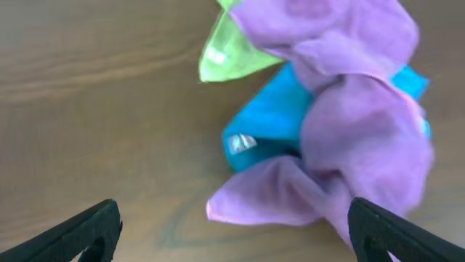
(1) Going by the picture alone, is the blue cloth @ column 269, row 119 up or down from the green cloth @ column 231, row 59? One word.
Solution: down
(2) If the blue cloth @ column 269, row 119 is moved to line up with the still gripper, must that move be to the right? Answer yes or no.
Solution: No
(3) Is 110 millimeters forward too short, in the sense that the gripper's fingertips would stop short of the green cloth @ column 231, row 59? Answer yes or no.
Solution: Yes
